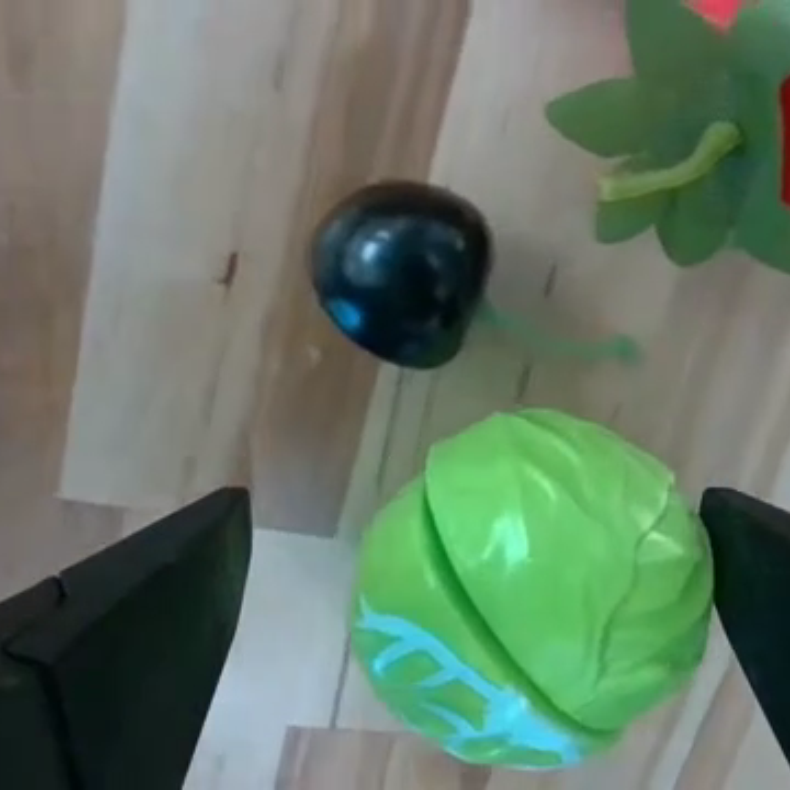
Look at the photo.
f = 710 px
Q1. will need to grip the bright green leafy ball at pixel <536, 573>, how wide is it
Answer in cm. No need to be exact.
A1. 4 cm.

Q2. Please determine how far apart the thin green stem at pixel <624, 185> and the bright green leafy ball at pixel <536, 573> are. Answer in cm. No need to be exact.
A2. 5 cm.

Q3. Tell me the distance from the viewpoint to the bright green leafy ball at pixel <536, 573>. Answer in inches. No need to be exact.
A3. 3 in.

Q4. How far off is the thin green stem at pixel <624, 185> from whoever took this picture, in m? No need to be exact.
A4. 0.08 m.

